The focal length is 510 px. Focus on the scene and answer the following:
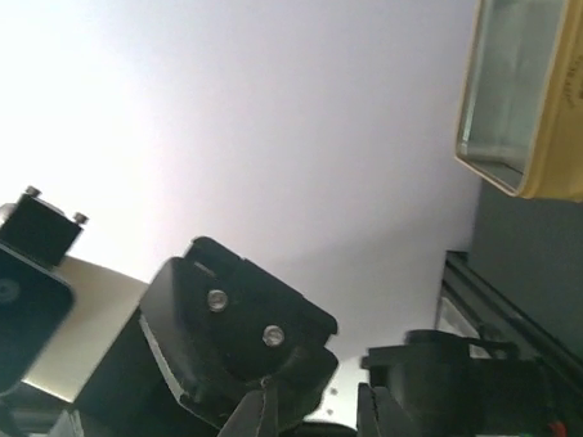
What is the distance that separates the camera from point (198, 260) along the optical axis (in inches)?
7.58

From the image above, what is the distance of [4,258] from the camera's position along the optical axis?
0.528ft

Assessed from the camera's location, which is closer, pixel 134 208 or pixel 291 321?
pixel 291 321

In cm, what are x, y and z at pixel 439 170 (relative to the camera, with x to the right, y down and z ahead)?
(20.0, -6.5, 67.7)

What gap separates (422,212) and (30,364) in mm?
592

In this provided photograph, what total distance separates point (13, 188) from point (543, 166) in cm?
64.2

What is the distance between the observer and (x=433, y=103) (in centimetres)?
65.7

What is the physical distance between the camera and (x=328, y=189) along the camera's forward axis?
68.5cm

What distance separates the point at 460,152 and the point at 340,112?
0.18 metres

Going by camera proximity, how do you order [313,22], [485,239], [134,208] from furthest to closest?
[134,208] > [313,22] > [485,239]

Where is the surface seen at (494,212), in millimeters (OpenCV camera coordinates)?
(228, -6, 559)

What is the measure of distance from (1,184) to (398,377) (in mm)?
584

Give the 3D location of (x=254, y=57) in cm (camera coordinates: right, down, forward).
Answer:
(-4.7, -20.4, 64.6)

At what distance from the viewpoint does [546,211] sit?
17.73 inches

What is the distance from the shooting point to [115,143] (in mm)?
670

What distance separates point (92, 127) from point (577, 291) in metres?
0.59

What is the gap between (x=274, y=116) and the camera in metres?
0.66

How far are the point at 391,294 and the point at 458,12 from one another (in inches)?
15.13

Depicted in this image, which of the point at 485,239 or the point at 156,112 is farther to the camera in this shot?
the point at 156,112

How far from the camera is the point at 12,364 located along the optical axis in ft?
0.54

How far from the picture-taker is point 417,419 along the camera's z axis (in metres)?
0.36

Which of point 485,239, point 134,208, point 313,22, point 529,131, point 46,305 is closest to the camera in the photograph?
point 46,305

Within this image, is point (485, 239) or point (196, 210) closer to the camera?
point (485, 239)
